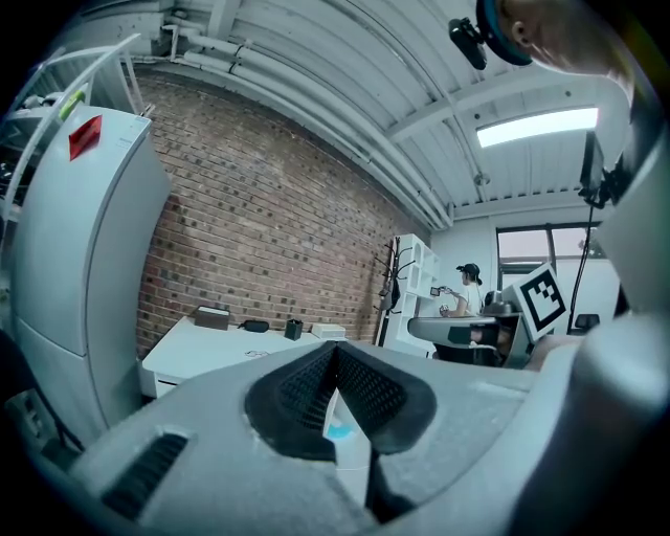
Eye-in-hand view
Which one is more distant from the lens: the spot at (473,232) or the spot at (396,155)?

The spot at (473,232).

What's the camera depth reading for the spot at (200,294)?

2.7 feet.

What's nearer the camera in this picture, the spot at (334,250) or the spot at (377,282)?

The spot at (334,250).

